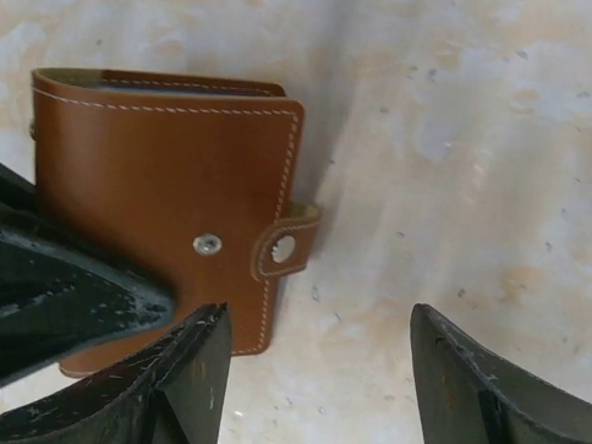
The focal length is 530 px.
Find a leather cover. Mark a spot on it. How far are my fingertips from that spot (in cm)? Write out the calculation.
Where the fingertips would meet: at (316, 315), depth: about 14.9 cm
Leather cover: at (166, 149), depth: about 14.8 cm
Forward = object depth - fingertip depth = 14.8 - 14.9 = -0.1 cm
Right of the fingertips: about -4.2 cm
Down from the fingertips: about -4.6 cm
Distance = sqrt(forward^2 + right^2 + down^2) = sqrt((-0.1)^2 + (-4.2)^2 + (-4.6)^2) = 6.2 cm
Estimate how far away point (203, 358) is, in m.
0.116
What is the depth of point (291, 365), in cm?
20.9
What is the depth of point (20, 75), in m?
0.242
